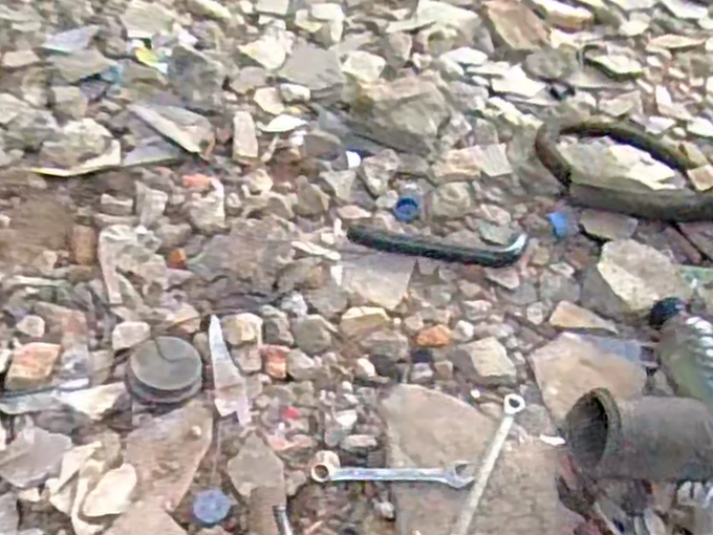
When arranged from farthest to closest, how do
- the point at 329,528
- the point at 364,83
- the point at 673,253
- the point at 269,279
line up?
the point at 364,83 > the point at 673,253 > the point at 269,279 > the point at 329,528

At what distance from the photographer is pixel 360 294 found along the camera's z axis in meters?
0.829

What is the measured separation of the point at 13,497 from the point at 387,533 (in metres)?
0.324

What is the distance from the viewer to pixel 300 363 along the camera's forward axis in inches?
30.13

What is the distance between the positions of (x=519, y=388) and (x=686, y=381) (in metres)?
0.161

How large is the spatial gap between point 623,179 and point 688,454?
38.3 centimetres

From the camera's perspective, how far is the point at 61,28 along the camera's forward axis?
3.493 feet

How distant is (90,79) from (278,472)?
60.8 cm

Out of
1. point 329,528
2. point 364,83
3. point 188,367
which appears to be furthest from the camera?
point 364,83

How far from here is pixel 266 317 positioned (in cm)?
78.0

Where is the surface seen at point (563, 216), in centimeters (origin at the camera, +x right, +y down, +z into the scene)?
(25.0, -6.1, 90.7)

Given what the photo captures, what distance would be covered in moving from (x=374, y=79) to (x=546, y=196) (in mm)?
292

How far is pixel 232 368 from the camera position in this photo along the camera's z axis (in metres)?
0.740

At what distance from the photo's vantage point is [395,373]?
2.514 feet

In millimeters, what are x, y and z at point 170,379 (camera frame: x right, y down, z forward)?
(-175, 105, 705)

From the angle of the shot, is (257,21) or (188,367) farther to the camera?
(257,21)

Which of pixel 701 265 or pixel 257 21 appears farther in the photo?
pixel 257 21

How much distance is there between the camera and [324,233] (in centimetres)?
88.3

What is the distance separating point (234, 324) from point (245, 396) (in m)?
0.077

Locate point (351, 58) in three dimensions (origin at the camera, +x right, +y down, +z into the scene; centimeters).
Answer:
(-0.7, -29.8, 106.9)

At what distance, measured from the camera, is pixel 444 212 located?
0.915 metres

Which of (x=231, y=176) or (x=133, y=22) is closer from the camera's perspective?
(x=231, y=176)

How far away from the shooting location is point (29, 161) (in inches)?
35.32
